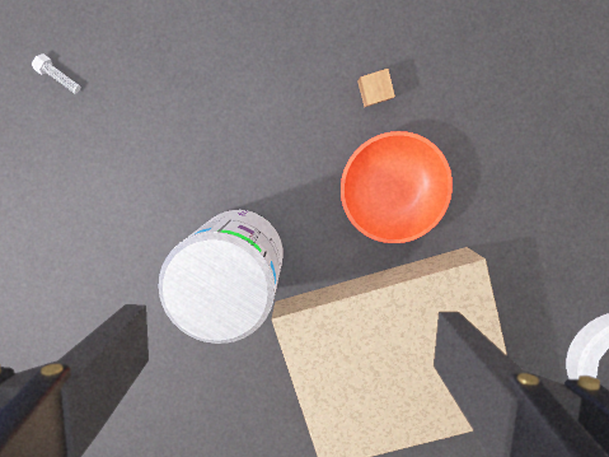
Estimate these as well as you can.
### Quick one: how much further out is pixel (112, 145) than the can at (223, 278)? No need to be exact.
I'd say 9cm.

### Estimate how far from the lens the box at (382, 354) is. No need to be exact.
36cm or so.

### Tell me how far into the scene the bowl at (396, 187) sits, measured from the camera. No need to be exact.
Depth: 38cm.

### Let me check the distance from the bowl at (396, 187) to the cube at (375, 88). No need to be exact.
About 8cm, straight-line.

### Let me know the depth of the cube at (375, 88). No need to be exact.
I'd estimate 35cm.

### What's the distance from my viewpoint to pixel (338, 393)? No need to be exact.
Around 37cm.

